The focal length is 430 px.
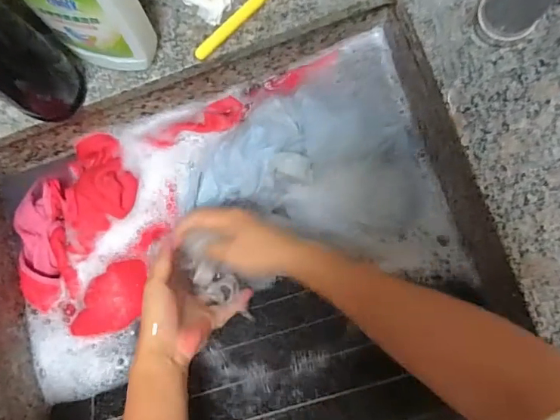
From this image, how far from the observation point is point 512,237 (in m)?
0.388

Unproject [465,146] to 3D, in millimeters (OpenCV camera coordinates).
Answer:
(163, -55, 405)

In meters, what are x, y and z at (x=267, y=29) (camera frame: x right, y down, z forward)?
(-0.015, -0.174, 0.431)

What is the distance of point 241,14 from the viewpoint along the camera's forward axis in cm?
42.9

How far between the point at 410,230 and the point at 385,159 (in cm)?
8.4

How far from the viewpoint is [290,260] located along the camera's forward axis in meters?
0.388

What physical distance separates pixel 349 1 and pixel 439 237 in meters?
0.256

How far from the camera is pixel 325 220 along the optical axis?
0.497m

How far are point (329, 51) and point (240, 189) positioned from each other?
7.44 inches

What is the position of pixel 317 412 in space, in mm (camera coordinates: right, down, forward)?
(36, 200, 408)

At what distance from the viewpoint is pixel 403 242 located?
1.589 feet

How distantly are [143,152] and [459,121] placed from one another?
13.30 inches

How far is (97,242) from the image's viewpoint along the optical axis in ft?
1.594

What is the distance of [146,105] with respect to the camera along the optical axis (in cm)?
48.2

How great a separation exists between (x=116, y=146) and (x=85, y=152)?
46 mm

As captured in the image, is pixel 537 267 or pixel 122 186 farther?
pixel 122 186

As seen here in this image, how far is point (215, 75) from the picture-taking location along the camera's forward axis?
48.3 centimetres

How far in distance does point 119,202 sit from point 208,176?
107 mm

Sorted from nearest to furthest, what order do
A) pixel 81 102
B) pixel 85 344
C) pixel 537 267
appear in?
pixel 537 267 < pixel 81 102 < pixel 85 344

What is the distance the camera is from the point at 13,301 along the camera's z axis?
46.1 cm

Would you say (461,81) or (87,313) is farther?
(87,313)

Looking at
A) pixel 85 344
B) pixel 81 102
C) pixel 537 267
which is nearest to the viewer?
pixel 537 267

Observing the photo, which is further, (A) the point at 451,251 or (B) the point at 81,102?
(A) the point at 451,251
